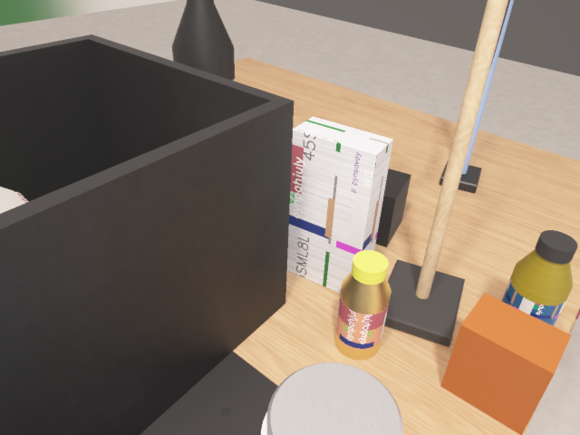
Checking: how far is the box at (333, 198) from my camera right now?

46.4 cm

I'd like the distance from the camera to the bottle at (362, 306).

41.0 cm

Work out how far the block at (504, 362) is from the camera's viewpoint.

36.9 cm

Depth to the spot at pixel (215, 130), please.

33.0 cm

